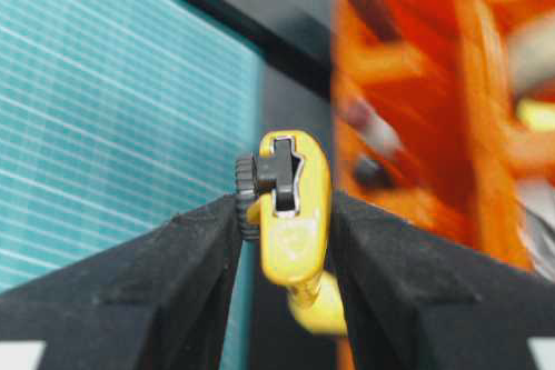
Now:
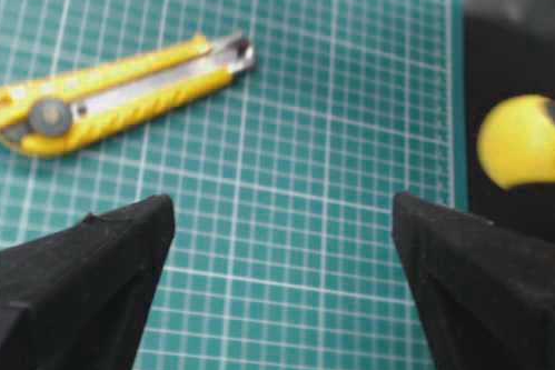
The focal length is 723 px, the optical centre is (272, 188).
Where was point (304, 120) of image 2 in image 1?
[128, 226]
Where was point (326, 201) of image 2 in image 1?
hidden
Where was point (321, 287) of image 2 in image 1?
hidden
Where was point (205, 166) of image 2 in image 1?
[50, 256]
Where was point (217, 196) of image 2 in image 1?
hidden
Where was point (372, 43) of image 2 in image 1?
[183, 169]
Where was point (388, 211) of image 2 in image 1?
hidden
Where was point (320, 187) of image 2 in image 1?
hidden
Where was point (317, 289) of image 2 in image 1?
hidden
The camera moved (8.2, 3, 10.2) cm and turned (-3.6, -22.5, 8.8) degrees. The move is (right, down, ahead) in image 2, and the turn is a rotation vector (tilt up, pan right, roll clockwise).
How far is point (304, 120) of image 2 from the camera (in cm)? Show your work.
In image 1: (128, 226)
Lens distortion: small
With the camera's turn undone = (128, 226) rotated by (3.6, 22.5, -8.8) degrees = (419, 180)
Shift in x = 419 - 304 = 115 px
Pixels from centre = 419 - 272 = 147 px
Depth = (focal length * move right - pixels from centre * move ahead) / shift = (723 * 8.2 - 147 * 10.2) / 115 = (5928.6 - 1499.4) / 115 = 4429.2 / 115 = 38.5 cm
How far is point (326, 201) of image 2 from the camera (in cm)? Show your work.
In image 1: hidden, so can't triangulate
Depth ≈ 37.6 cm
